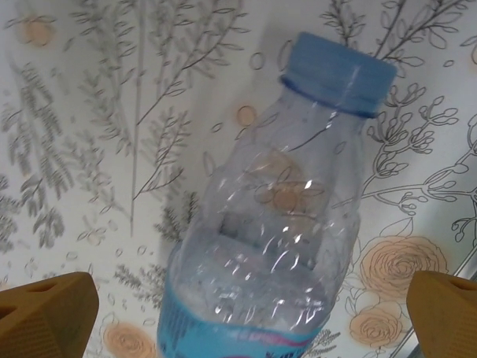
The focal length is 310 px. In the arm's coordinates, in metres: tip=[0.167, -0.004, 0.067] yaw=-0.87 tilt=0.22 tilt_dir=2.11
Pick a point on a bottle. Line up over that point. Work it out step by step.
Bottle: at (267, 223)
Where the gripper would land: (270, 230)
Offset right in the picture ~ -0.002 m
Offset up in the picture ~ 0.001 m
Picture right, in the arm's axes = (cos(yaw), sin(yaw)) = (cos(-0.87), sin(-0.87)) = (0.645, -0.764)
Picture up, in the arm's axes = (-sin(yaw), cos(yaw)) = (0.764, 0.645)
Move = offset right * picture right + offset up * picture up = -0.002 * (0.645, -0.764) + 0.001 * (0.764, 0.645) = (-0.001, 0.002) m
Target = tip + move = (0.167, -0.004) + (-0.001, 0.002) = (0.166, -0.002) m
Length of the move = sqrt((-0.001)**2 + 0.002**2) = 0.002 m
Lined up before the move (within 0.02 m)? 0.002 < 0.02, so yes
